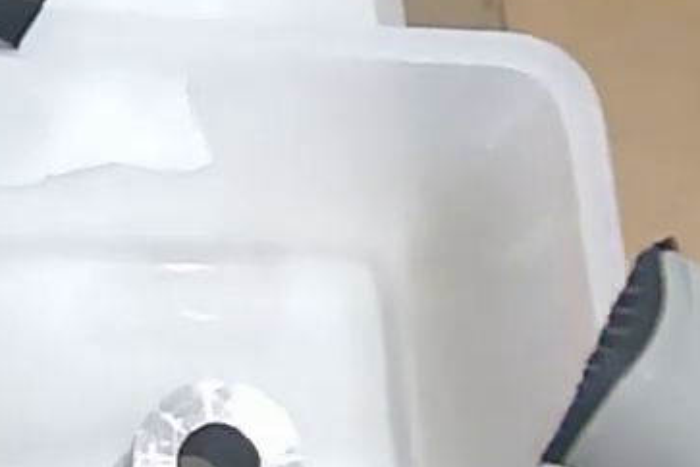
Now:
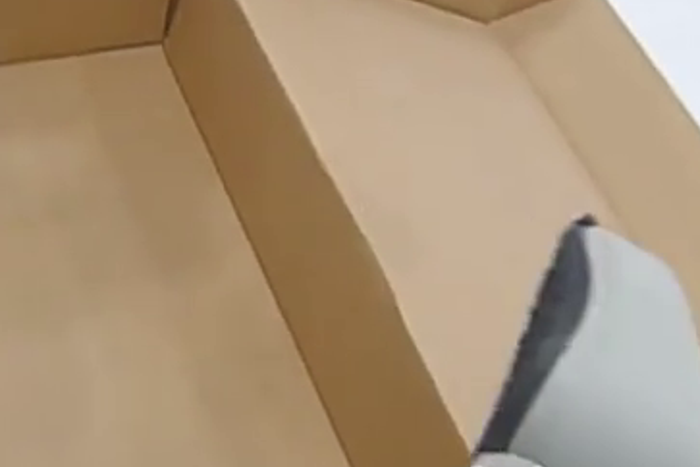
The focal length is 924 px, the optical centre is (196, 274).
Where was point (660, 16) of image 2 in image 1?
out of view
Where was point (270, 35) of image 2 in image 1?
out of view
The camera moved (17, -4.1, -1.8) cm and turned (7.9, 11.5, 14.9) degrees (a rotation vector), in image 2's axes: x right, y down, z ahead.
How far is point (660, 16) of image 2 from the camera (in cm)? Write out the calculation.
Same point in image 1: out of view, so can't triangulate
Depth ≈ 145.9 cm
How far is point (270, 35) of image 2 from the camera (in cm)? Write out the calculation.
Same point in image 1: out of view, so can't triangulate
Depth ≈ 35.5 cm
